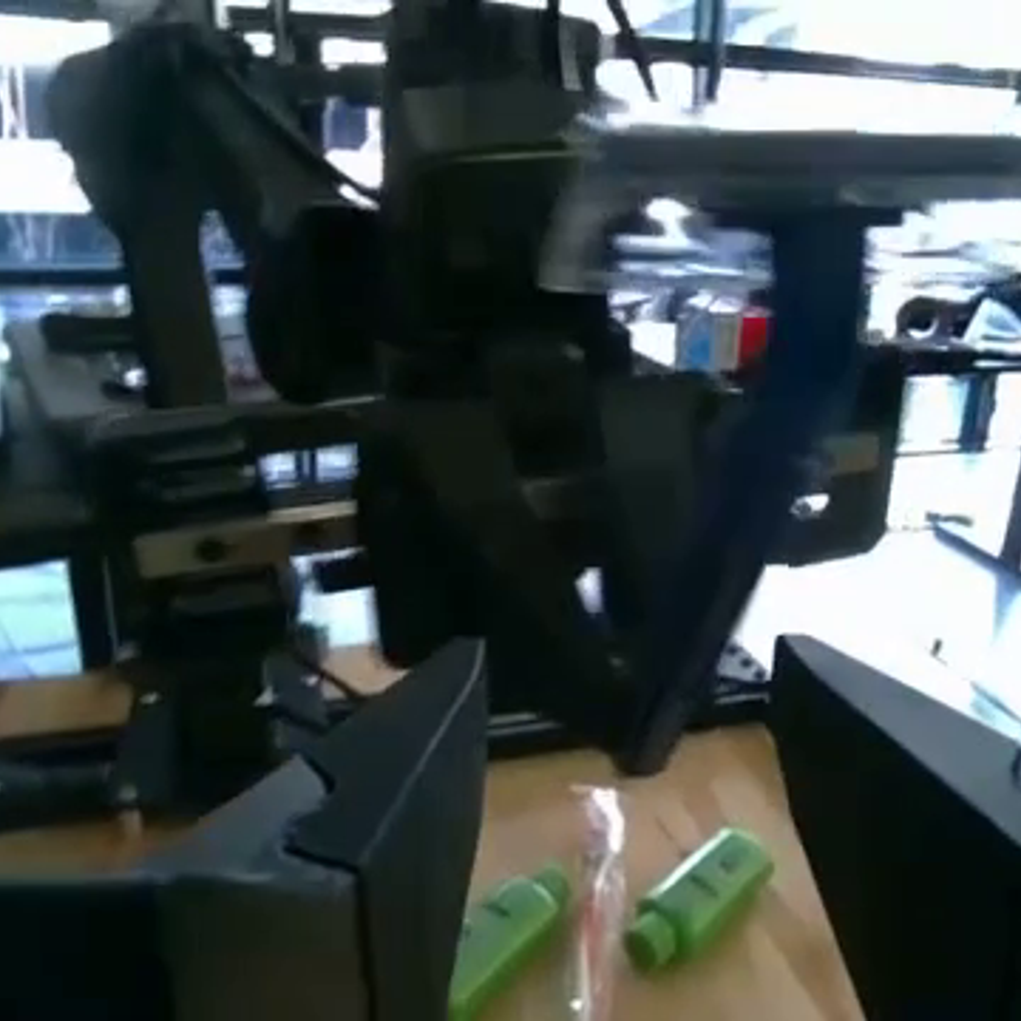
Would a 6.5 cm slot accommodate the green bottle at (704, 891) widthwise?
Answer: Yes.
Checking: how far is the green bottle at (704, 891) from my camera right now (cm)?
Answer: 46.7
